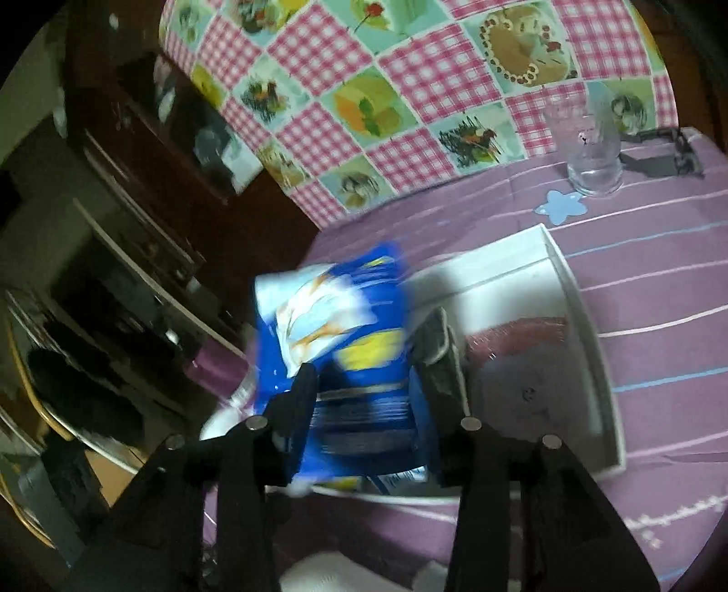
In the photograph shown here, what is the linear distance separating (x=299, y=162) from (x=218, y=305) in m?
2.299

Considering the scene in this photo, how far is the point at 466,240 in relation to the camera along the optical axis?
1.014ft

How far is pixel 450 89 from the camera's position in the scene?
0.277 metres

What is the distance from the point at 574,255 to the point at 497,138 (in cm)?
23.6

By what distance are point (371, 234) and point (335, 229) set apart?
0.161 m

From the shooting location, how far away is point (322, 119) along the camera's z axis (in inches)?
15.21

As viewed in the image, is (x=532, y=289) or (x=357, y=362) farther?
(x=532, y=289)

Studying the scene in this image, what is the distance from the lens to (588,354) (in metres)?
0.136

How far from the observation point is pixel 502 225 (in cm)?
28.3

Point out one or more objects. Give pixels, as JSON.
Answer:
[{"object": "clear glass", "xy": [592, 150]}]

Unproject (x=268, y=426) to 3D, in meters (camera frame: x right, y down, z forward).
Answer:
(-0.029, 0.040, 0.078)

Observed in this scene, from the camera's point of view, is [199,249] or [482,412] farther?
[199,249]

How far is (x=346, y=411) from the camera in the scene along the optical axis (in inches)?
4.80

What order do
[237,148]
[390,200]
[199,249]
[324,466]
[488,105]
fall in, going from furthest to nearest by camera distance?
1. [199,249]
2. [237,148]
3. [390,200]
4. [488,105]
5. [324,466]

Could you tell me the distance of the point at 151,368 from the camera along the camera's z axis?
249.8 centimetres

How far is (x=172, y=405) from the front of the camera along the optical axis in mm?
2173

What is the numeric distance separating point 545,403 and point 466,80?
36.6 centimetres

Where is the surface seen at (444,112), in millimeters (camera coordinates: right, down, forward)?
(117, -262, 315)
